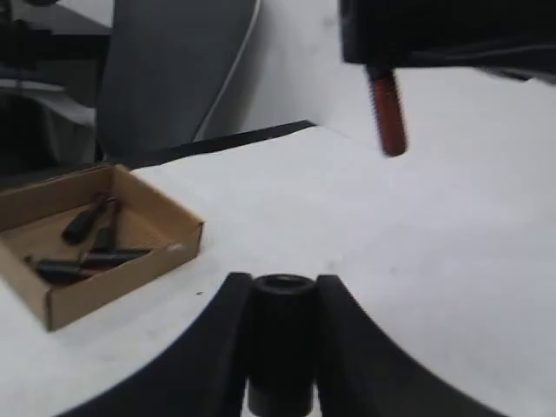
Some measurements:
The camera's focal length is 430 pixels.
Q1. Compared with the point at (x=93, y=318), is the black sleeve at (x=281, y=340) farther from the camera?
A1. Nope.

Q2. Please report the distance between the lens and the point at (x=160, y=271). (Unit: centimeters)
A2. Looks like 40.0 cm.

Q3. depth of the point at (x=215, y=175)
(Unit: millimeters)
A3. It's roughly 608 mm from the lens.

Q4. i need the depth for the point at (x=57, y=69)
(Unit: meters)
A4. 1.203 m or so.

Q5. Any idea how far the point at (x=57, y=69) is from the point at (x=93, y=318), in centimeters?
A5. I get 106.6 cm.

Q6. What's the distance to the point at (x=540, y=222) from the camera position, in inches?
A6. Maybe 25.1 in.

